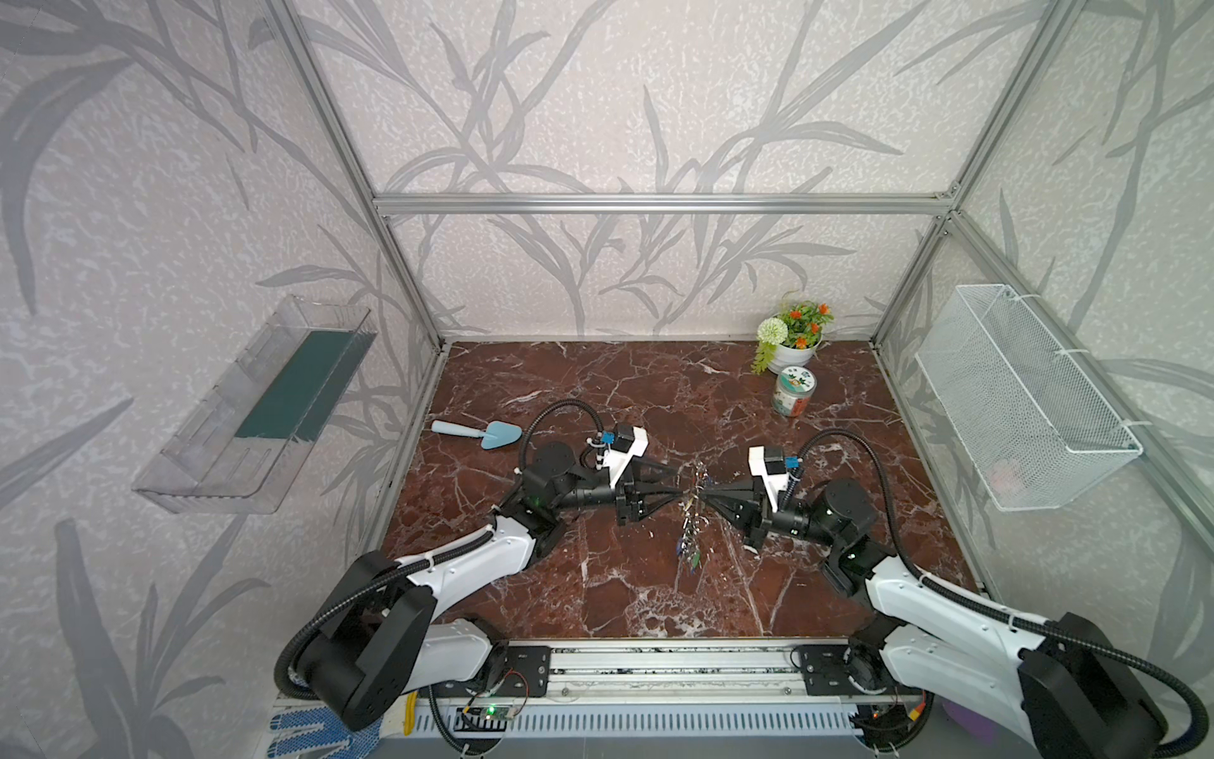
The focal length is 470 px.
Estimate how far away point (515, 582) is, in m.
0.85
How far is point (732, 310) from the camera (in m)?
1.23
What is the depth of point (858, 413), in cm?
109.1
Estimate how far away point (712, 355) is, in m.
1.22
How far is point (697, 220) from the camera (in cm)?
103.3
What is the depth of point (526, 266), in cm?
111.4
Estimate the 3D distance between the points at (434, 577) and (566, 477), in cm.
20.4
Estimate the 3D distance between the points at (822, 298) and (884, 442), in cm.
39.3
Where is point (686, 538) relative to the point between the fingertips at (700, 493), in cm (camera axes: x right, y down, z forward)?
-1.7, 8.0, 3.6
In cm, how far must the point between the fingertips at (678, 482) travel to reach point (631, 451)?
11.1
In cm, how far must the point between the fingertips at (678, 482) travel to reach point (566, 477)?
18.3
